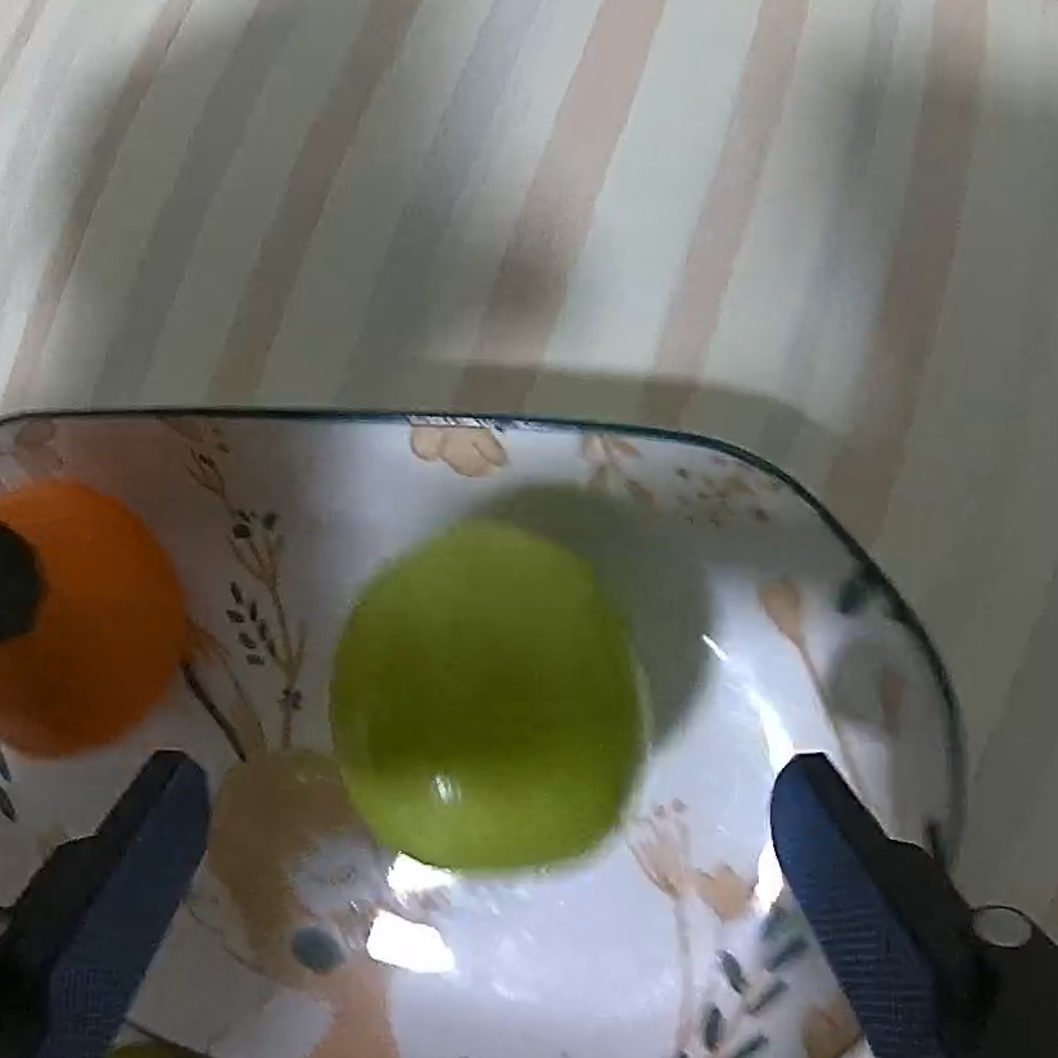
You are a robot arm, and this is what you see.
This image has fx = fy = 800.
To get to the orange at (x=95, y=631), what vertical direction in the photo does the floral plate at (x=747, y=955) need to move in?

up

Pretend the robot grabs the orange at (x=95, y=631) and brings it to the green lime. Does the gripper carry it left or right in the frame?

right

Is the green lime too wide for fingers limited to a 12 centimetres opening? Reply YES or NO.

NO

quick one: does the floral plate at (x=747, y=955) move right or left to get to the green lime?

left

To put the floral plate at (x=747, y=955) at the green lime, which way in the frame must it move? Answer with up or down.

up

